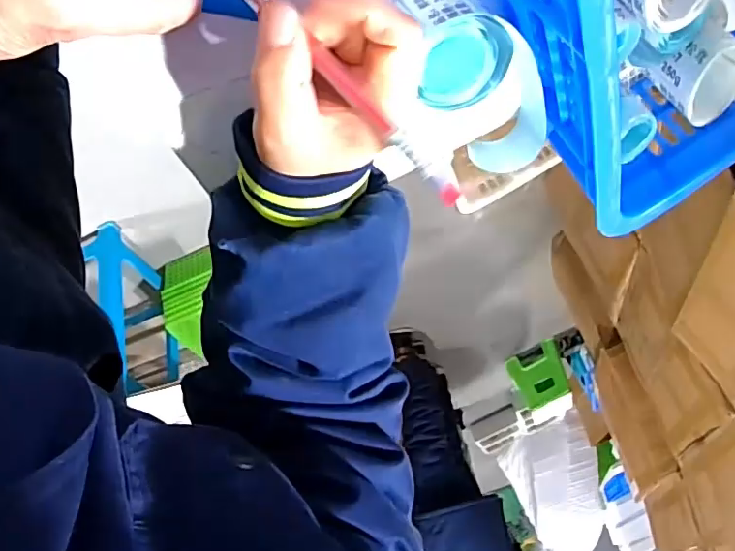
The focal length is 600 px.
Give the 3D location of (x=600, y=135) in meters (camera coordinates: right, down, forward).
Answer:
(0.121, -0.064, 0.279)

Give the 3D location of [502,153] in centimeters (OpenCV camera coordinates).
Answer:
(9.7, -8.1, 40.3)

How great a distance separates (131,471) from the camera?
208 millimetres

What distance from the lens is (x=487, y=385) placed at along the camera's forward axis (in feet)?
9.420

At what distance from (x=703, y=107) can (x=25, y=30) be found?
396 millimetres

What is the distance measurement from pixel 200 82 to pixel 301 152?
8.4 cm

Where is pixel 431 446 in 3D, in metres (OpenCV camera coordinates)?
(0.219, 0.532, 1.813)

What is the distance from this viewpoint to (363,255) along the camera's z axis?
29.9cm

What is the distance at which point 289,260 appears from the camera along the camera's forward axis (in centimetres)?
28.4

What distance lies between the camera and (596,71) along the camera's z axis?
241 mm

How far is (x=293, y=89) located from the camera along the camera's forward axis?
22.6cm

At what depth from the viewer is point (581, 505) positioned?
3062 millimetres

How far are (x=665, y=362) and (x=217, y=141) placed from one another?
129.4cm

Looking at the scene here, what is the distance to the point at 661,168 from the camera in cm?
36.6

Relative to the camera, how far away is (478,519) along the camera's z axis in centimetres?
168.1
